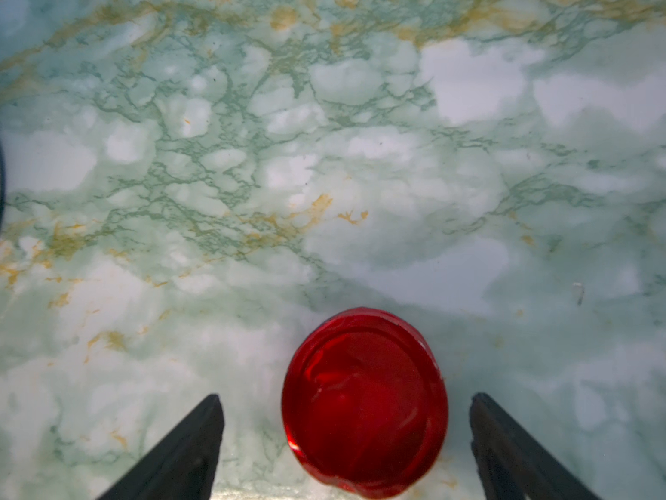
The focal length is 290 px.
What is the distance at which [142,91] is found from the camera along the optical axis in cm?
16.3

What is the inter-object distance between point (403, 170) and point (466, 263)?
4.7 cm

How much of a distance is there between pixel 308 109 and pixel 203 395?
0.443ft

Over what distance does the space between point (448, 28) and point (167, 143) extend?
0.507 feet

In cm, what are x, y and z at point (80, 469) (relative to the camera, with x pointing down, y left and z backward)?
(9.2, 11.4, -13.4)

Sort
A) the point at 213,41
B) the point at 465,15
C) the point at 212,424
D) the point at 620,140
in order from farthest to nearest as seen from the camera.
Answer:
1. the point at 213,41
2. the point at 465,15
3. the point at 620,140
4. the point at 212,424

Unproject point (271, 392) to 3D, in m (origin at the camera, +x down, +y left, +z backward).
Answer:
(0.057, 0.026, -0.125)

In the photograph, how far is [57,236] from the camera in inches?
6.17

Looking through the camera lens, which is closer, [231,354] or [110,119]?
[231,354]

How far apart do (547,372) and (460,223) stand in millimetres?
63

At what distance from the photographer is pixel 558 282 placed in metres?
0.114

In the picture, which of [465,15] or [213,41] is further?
[213,41]

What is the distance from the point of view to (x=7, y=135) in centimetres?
17.3

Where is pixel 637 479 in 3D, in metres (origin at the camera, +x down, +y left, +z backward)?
(0.077, -0.108, -0.101)

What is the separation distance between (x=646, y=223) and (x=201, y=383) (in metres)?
0.198

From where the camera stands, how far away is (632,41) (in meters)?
0.126

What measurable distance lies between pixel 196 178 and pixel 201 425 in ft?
0.357

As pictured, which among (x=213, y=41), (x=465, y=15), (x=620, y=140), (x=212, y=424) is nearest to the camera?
(x=212, y=424)

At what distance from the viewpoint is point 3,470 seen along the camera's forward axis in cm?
14.0

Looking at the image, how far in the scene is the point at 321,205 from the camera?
0.446ft

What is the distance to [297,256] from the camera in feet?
0.438

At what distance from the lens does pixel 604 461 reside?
0.339 feet

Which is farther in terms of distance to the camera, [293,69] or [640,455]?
[293,69]
